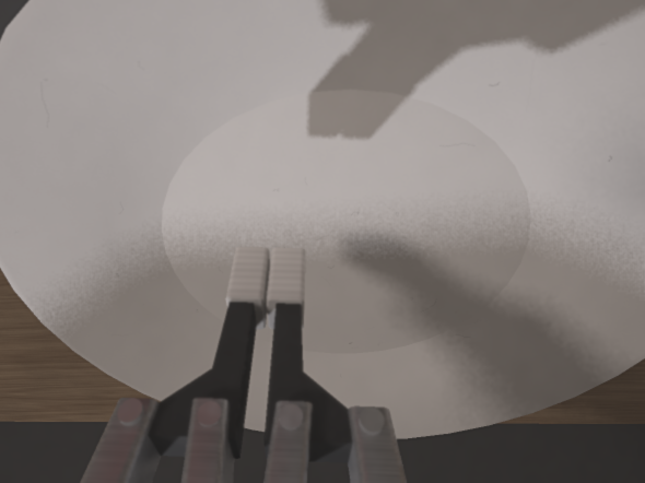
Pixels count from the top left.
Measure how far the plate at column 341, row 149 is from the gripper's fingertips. 4.1 centimeters away.
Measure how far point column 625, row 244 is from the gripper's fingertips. 11.3 centimeters away.
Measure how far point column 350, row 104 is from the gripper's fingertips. 5.0 centimeters away.
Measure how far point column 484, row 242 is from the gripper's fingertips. 8.1 centimeters away.
